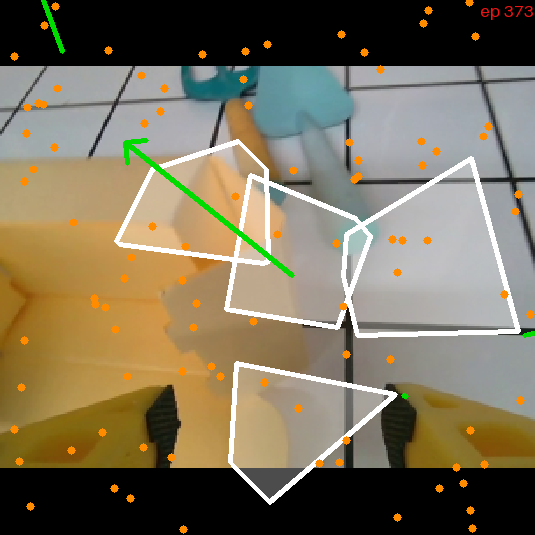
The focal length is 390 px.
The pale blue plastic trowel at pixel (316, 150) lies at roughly 9.5in from the camera.
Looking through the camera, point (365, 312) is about 8.1in away.
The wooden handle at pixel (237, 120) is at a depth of 10.8in.
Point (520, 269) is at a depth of 8.1in.
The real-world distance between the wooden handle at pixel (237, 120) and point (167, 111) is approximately 3.2in.
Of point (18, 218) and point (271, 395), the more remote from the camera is point (271, 395).
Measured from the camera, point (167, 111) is 12.6in away.
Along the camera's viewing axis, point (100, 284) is 8.2in out.
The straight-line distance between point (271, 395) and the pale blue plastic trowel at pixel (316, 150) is 5.8in.
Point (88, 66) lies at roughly 14.9in from the camera.
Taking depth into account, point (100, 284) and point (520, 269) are 8.8in apart.
